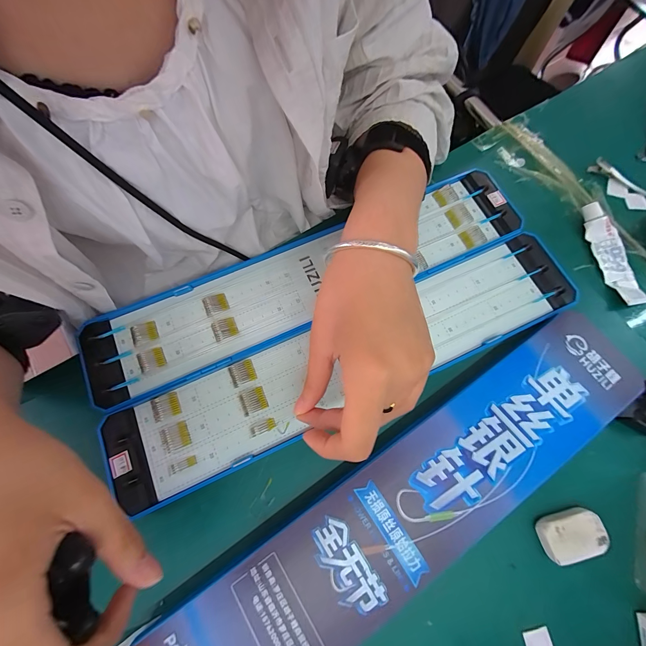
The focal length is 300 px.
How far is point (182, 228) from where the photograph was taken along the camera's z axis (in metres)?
0.260

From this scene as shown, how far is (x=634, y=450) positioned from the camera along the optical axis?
27.1 centimetres

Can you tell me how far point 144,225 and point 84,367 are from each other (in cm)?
13.9

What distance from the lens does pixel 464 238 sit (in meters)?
0.316

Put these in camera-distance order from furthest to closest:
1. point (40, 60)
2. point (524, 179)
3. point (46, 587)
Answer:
point (524, 179), point (40, 60), point (46, 587)

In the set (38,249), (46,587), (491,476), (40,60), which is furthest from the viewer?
(491,476)

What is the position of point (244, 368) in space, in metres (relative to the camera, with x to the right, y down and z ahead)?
(-0.072, 0.041, 0.273)

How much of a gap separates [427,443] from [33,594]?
238 millimetres

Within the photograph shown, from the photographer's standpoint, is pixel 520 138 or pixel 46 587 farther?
pixel 520 138

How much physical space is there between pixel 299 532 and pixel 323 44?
1.049 feet

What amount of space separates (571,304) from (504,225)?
0.102m

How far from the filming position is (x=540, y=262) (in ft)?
0.999

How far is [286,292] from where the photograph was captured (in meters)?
0.299

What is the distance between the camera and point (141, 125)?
0.189 meters

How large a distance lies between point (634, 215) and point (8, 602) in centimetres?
57.5

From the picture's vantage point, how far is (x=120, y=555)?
0.164 meters

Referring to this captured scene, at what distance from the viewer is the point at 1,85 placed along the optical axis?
0.481ft

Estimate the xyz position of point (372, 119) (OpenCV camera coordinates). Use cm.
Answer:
(4.3, -17.9, 26.5)

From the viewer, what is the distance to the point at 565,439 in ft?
0.803

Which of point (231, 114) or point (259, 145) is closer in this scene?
point (231, 114)

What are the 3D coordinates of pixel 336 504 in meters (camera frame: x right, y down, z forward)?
(0.010, 0.137, 0.227)

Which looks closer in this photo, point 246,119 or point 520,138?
point 246,119

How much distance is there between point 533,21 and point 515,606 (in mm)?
1305
